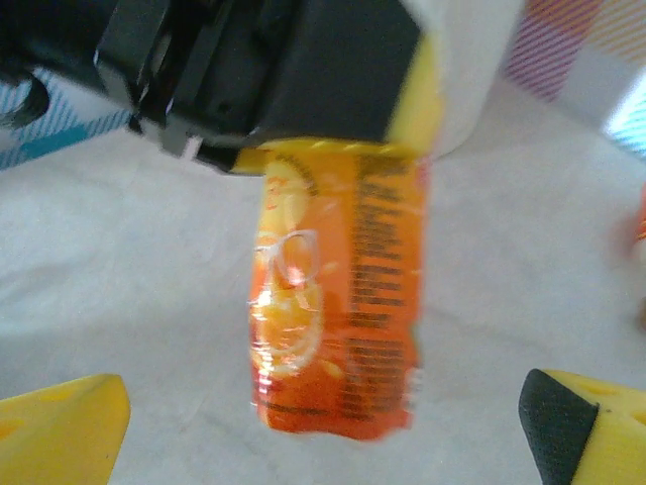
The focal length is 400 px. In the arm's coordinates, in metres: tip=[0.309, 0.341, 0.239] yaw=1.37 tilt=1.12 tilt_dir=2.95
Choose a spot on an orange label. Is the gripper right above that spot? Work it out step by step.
Orange label: pixel (339, 263)
Going straight down, the gripper lands at: (328, 430)
Offset right in the picture ≈ 0.005 m
Offset up in the picture ≈ 0.044 m
Picture right, in the arm's axes = (cos(yaw), sin(yaw)) = (cos(1.37), sin(1.37)) = (0.199, 0.980)
Picture up, in the arm's axes = (-sin(yaw), cos(yaw)) = (-0.980, 0.199)
Move = offset right × picture right + offset up × picture up = 0.005 × (0.199, 0.980) + 0.044 × (-0.980, 0.199) = (-0.042, 0.014) m
Target = tip + move = (0.309, 0.341) + (-0.042, 0.014) = (0.267, 0.355) m
Length of the move = √((-0.042)² + 0.014²) = 0.044 m
Lined up (within 0.02 m)? 0.044 ≥ 0.02, so no
